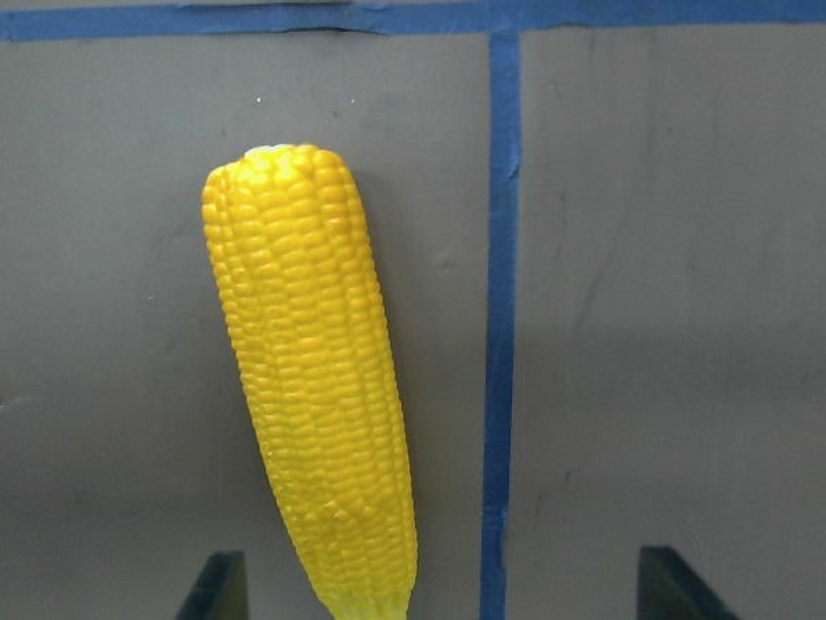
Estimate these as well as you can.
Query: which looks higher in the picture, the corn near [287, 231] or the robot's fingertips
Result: the corn near [287, 231]
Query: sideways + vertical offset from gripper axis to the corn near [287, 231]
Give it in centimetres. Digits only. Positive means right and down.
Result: (-4.1, -8.4)
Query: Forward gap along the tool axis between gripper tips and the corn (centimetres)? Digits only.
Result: 3.1
